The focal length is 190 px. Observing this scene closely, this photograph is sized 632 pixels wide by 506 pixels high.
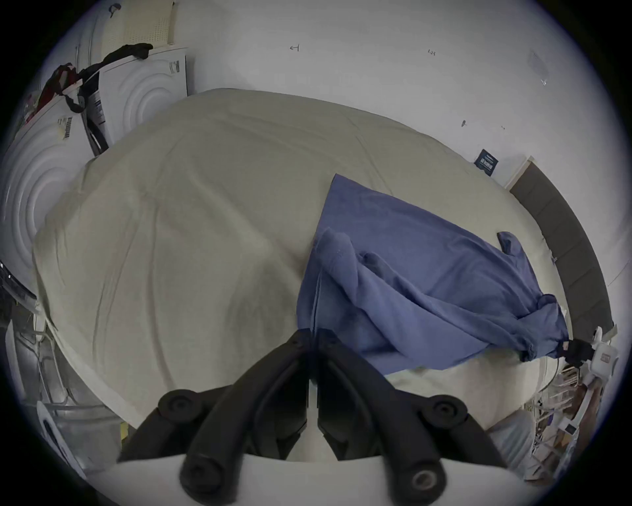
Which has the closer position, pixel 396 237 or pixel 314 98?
pixel 396 237

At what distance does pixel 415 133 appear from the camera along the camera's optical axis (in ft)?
2.222

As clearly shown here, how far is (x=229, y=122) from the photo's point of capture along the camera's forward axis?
0.368 meters

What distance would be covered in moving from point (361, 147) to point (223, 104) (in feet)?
1.753

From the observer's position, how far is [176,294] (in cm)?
15.0

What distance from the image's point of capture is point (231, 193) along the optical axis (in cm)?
23.1

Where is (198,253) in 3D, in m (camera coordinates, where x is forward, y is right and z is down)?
(0.177, -0.128, 0.000)

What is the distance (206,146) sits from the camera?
0.954ft

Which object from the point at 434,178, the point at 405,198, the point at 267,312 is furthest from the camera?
the point at 434,178

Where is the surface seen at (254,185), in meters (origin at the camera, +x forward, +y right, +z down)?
(0.245, -0.087, -0.096)

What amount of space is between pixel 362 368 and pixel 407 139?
2.485ft

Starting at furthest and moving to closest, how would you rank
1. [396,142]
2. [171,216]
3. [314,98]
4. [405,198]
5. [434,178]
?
1. [314,98]
2. [396,142]
3. [434,178]
4. [405,198]
5. [171,216]

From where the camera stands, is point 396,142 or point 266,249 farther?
point 396,142

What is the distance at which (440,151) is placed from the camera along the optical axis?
0.622 meters

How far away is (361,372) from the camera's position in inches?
2.56

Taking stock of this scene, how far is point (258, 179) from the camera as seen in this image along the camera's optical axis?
25.4cm

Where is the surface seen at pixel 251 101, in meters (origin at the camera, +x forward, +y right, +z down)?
(0.519, -0.240, -0.569)

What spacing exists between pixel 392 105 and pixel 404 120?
9.8cm

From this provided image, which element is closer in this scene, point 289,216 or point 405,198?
point 289,216

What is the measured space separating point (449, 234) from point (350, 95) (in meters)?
0.901

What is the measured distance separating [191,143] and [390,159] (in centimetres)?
45.2

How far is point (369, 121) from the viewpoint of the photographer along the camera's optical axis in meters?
0.591

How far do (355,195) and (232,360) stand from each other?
255mm
